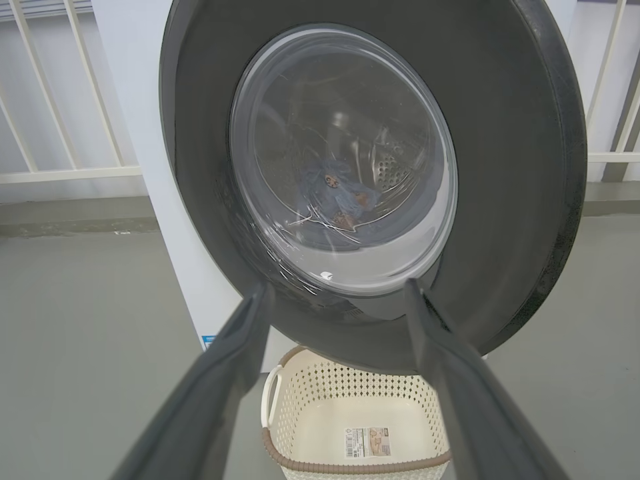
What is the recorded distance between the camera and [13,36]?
1012 mm

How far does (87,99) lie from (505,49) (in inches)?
52.92

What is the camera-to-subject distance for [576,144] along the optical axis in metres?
0.181

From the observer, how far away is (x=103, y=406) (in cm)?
64.9

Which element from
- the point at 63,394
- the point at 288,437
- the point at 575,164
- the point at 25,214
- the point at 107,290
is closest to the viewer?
the point at 575,164

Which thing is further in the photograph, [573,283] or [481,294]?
[573,283]

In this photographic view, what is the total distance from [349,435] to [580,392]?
437 millimetres

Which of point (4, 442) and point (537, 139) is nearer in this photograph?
point (537, 139)

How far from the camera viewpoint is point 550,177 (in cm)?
19.7

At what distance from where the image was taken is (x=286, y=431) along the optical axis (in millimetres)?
518

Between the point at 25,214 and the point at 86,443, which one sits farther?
the point at 25,214

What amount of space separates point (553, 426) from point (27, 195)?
1879mm

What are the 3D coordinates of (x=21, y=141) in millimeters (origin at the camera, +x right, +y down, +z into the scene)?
(-1055, -349, 1178)

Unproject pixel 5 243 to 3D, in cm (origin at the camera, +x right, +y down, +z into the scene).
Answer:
(-126.4, 1.2, 135.1)

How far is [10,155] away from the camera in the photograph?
1.234 metres

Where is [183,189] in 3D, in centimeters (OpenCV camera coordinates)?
(-17.7, -6.5, 43.6)

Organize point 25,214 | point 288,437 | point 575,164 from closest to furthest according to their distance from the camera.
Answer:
point 575,164 < point 288,437 < point 25,214

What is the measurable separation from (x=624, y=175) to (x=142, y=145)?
182.4cm

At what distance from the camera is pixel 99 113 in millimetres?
1091

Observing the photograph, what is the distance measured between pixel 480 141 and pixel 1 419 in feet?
3.099

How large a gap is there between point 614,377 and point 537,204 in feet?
2.073

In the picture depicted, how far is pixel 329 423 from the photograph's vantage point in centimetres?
57.4

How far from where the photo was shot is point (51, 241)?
4.346 ft
